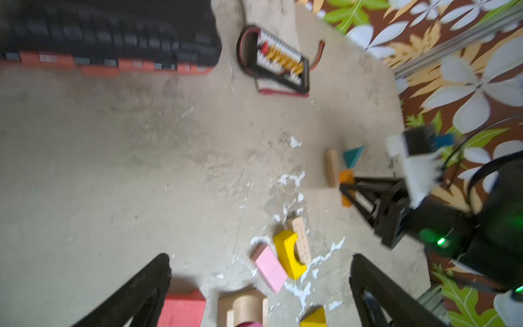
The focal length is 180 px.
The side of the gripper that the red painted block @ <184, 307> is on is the left.
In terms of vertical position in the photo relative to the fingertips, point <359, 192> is further up.
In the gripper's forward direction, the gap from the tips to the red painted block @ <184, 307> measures 5 centimeters.
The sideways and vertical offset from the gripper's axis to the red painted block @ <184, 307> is 8 centimeters to the left and 13 centimeters down.
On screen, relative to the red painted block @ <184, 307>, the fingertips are higher.
